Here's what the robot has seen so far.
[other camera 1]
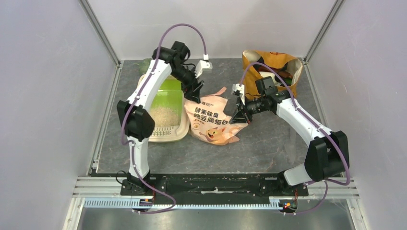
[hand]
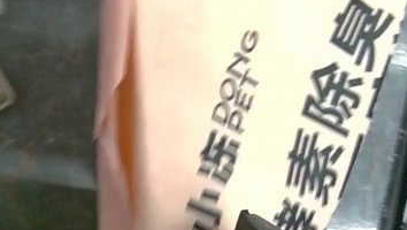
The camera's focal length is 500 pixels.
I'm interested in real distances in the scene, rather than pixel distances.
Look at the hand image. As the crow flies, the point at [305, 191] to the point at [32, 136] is 201 millimetres.
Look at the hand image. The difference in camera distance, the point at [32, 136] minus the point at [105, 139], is 164 millimetres.
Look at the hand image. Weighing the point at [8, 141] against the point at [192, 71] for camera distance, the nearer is the point at [192, 71].
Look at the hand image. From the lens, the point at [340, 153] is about 195 millimetres away.
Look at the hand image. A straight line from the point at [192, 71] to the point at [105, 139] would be 34 millimetres long.
